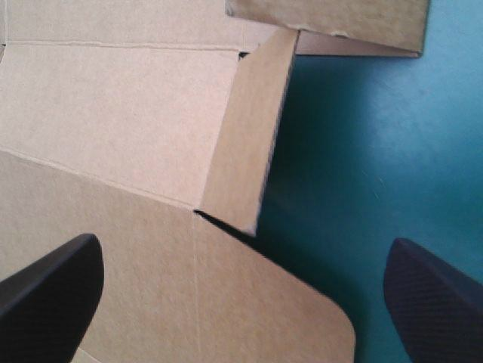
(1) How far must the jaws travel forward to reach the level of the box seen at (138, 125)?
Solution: Approx. 0.15 metres.
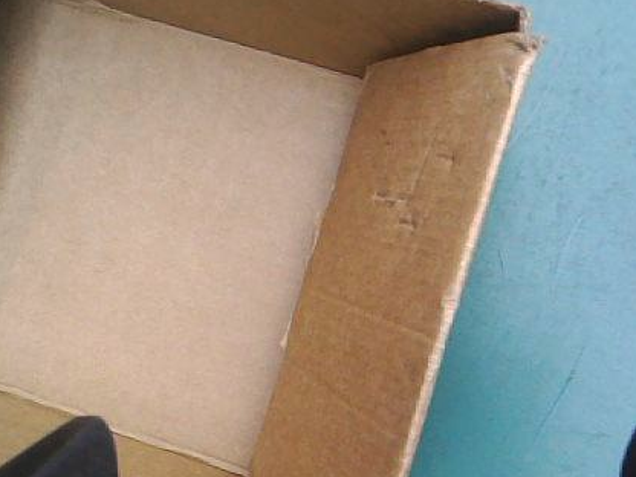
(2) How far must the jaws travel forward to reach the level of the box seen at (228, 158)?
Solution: Approx. 0.22 metres.
